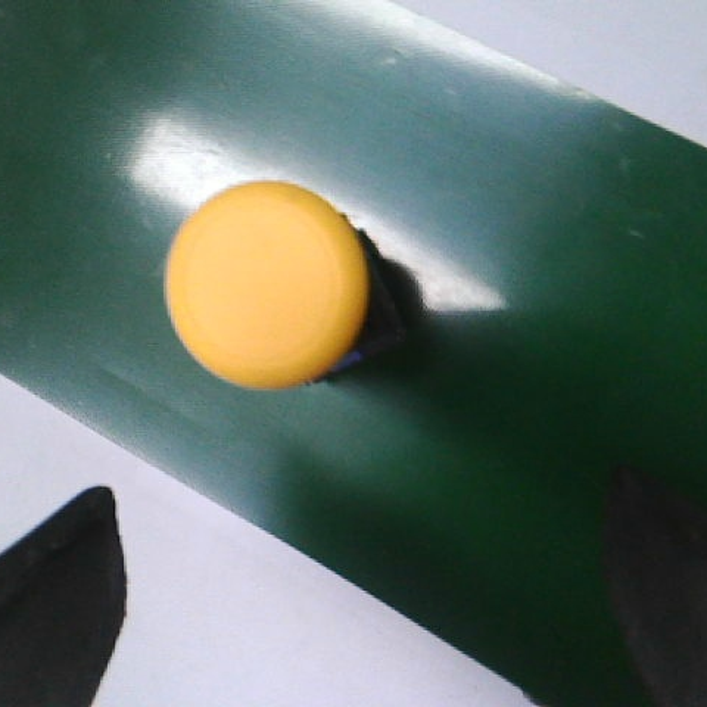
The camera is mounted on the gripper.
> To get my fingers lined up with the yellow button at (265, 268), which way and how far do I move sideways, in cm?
left: 1.7 centimetres
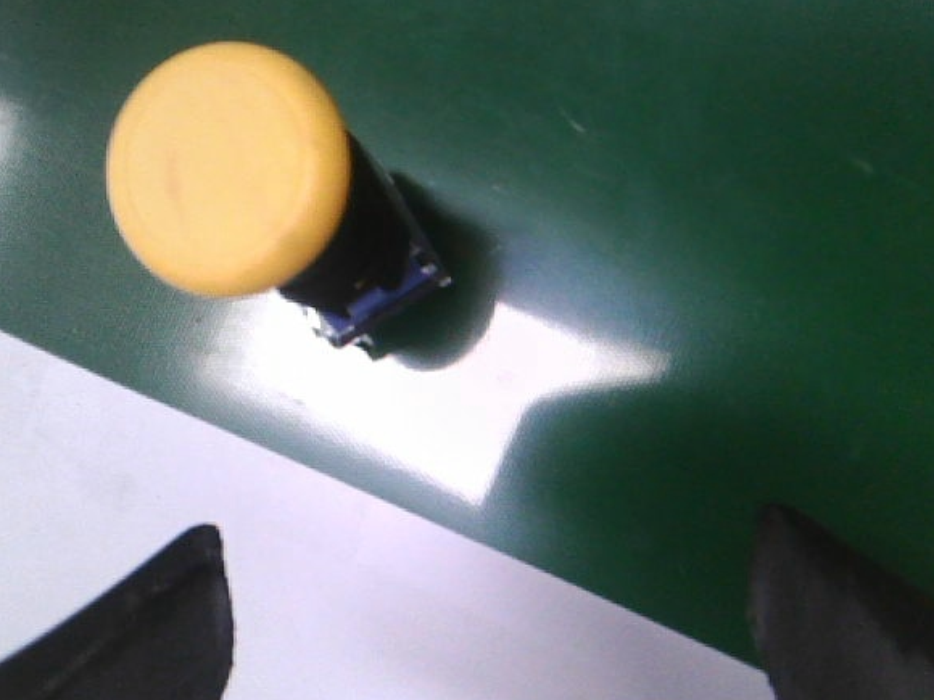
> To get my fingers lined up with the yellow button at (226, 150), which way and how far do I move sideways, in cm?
left: 3.7 centimetres
